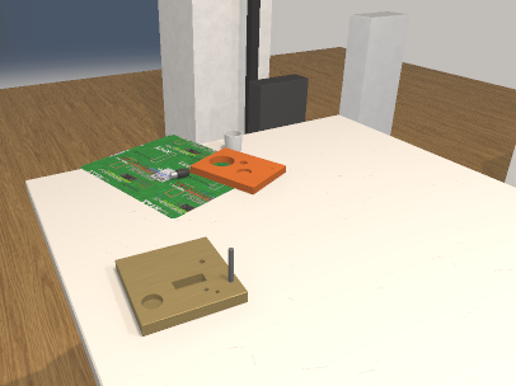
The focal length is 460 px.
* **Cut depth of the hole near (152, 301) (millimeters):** 8 millimetres
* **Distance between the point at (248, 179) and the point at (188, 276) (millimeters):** 290 millimetres
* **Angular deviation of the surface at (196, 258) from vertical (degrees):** 88 deg
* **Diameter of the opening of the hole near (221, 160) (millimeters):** 51 millimetres
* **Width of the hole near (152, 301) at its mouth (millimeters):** 26 millimetres
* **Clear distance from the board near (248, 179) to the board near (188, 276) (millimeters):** 173 millimetres
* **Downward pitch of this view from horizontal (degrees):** 29 deg
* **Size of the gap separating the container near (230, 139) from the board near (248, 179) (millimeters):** 9 millimetres
